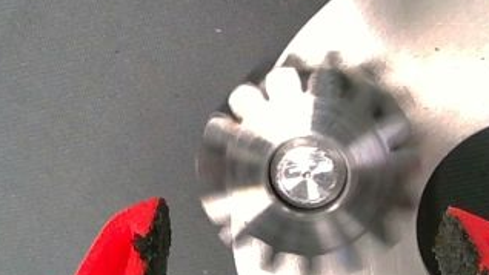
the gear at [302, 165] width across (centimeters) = 4.6
